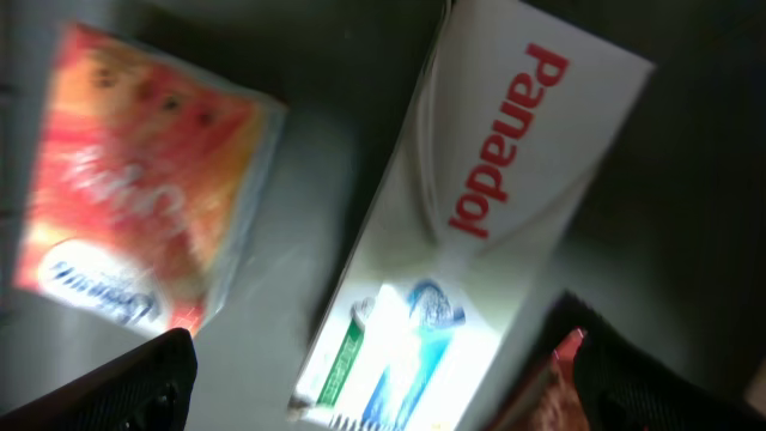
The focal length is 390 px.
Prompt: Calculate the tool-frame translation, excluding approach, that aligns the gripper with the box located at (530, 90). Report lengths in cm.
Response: Right by 3.9 cm and up by 5.7 cm.

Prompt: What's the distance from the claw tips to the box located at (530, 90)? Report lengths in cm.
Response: ~7.8 cm.

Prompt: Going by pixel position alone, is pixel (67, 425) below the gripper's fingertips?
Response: Yes.

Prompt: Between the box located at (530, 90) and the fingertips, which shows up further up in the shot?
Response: The box located at (530, 90).

